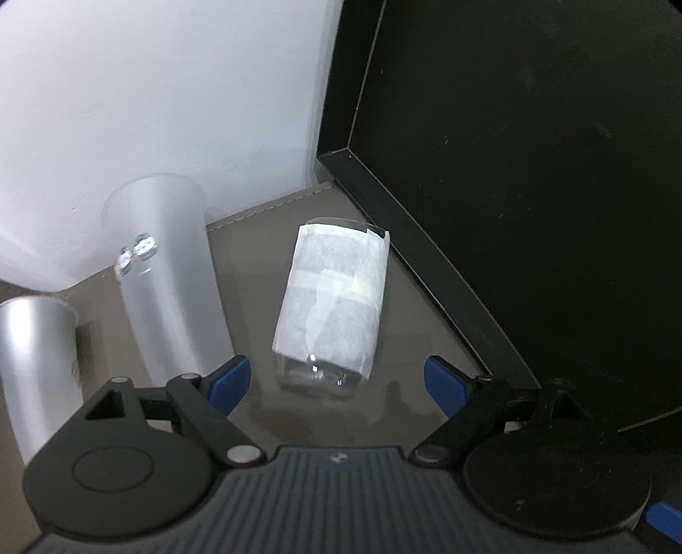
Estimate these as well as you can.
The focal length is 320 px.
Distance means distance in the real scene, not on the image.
measured distance the spot at (612, 250) to the spot at (557, 88) - 9.3cm
nearer to lens (the spot at (509, 89) / the spot at (152, 256)) - The spot at (509, 89)
depth reading for the spot at (233, 195) - 30.1cm
distance camera to the spot at (589, 271) - 15.0cm
distance the spot at (509, 89) to the spot at (152, 256) - 23.5cm
the spot at (557, 88) range from camera - 11.9cm
the spot at (79, 403) to the spot at (233, 195) straight line - 23.6cm
front-most of the spot at (612, 250), the spot at (79, 403) - The spot at (612, 250)
